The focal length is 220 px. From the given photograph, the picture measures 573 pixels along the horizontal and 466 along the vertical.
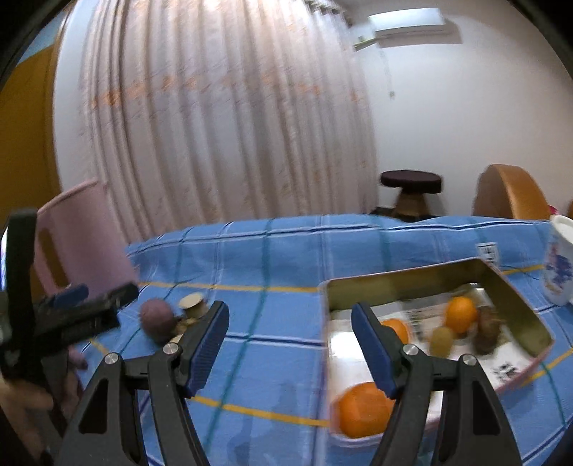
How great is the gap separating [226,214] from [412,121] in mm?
2053

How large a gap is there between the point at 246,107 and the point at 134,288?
3.971 feet

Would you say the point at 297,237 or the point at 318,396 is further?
the point at 297,237

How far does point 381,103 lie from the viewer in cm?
183.8

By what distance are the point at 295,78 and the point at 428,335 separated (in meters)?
1.64

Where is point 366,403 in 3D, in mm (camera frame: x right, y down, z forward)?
(46, 93, 100)

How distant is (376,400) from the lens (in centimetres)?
10.0

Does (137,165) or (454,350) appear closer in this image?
(454,350)

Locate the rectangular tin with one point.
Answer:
[516, 298]

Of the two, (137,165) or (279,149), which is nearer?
(137,165)

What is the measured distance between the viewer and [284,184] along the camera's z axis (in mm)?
1300

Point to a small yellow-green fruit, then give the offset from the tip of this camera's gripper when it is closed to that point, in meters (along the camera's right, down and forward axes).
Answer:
[441,341], offset (0.126, 0.042, 0.008)

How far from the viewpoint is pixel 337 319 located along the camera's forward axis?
21.4 centimetres

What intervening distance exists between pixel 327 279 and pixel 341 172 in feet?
5.80

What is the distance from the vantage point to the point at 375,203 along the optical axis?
236.3 centimetres

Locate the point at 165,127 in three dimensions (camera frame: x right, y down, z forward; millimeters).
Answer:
(-565, -548, 784)

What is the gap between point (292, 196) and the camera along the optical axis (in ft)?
4.44

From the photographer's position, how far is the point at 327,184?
168.9cm

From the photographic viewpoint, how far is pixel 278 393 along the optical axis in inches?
5.95
